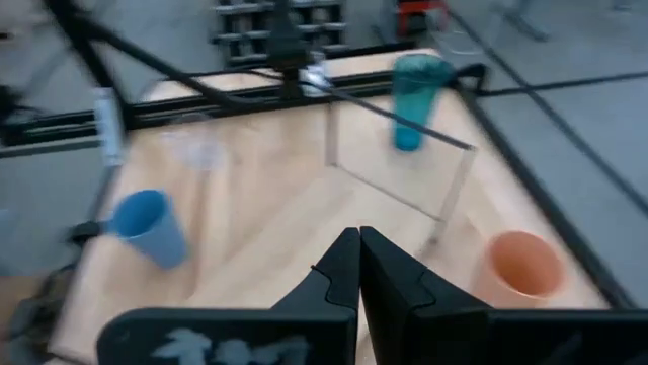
Pointing the TCP at the orange cup means moving it in the image down.
The arm's lateral step to align the jaws with the orange cup is 213mm right.
Along the tool axis, the orange cup sits beyond the tool tip by 219mm.
